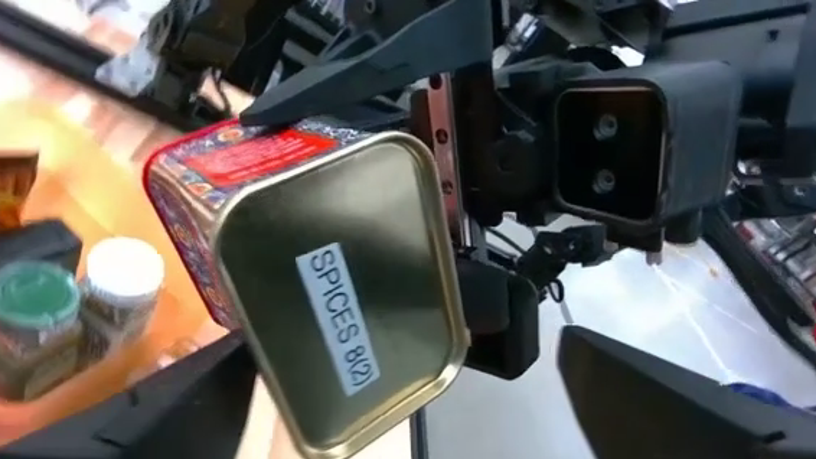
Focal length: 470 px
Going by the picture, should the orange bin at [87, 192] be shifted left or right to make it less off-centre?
Right
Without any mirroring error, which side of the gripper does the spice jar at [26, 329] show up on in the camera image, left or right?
Left
